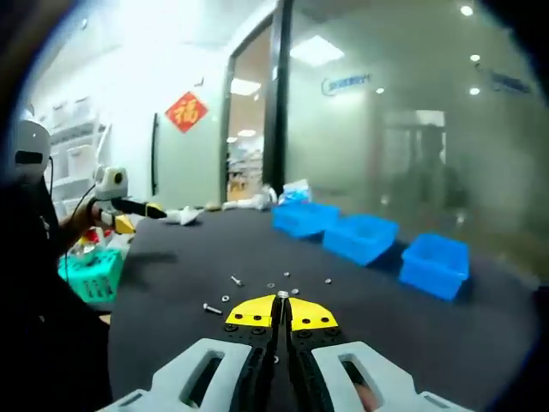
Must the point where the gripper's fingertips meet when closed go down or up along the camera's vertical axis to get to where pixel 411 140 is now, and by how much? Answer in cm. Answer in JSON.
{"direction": "up", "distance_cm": 27.3}

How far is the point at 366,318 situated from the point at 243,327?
0.177m

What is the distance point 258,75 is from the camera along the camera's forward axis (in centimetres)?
124.7

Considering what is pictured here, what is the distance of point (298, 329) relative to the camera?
70 millimetres

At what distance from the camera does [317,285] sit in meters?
0.252

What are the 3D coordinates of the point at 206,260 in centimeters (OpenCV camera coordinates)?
(-14.3, 9.1, 30.8)

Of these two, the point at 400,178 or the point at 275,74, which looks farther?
the point at 275,74

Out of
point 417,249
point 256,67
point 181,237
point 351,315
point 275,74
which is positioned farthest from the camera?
point 256,67

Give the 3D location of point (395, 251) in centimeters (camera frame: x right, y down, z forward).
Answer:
(25.7, 9.0, 35.4)

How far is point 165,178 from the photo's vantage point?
1.463 meters

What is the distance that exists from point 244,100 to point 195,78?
2.006 feet

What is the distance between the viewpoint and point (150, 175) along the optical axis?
4.506ft

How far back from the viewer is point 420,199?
43.4 centimetres

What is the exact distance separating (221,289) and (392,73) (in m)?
0.756

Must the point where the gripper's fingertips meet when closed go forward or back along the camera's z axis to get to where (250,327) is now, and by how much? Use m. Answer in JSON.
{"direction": "back", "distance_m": 0.059}

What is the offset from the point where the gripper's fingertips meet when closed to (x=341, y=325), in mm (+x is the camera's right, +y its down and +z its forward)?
(55, 74, 42)

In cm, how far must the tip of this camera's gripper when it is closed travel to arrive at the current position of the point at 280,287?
13.2

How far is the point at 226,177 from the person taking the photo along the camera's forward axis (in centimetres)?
174.8

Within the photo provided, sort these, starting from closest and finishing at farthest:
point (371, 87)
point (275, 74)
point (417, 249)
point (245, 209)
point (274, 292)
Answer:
point (274, 292) < point (417, 249) < point (371, 87) < point (245, 209) < point (275, 74)

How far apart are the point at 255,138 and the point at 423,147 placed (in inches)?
62.21

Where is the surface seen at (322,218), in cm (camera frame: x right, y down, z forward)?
(10.2, 1.8, 46.7)

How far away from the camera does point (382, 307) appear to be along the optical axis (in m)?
0.190

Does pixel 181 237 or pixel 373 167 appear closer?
pixel 181 237

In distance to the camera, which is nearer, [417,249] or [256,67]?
[417,249]

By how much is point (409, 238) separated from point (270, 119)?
34.40 inches

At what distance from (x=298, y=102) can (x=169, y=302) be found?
3.083 feet

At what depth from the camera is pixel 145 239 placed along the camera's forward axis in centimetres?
36.6
